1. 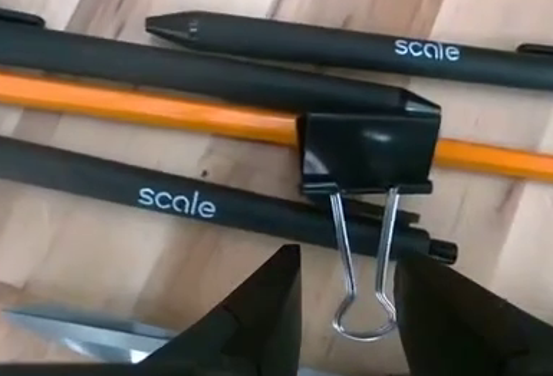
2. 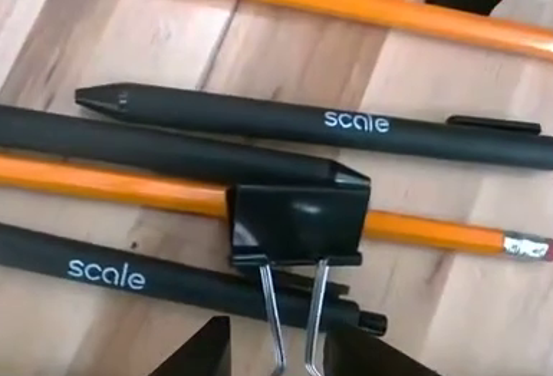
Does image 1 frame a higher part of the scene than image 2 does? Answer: No.
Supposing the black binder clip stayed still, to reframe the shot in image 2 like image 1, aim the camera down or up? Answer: Down.
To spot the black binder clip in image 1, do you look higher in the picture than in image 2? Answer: Yes.
